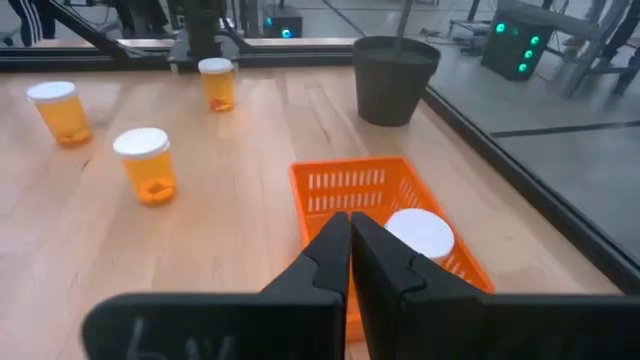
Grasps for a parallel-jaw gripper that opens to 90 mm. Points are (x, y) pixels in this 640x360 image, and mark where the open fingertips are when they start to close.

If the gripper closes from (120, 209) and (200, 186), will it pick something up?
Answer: No

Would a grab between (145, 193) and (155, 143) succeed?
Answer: Yes

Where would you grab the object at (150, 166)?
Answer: [[110, 176], [184, 157]]

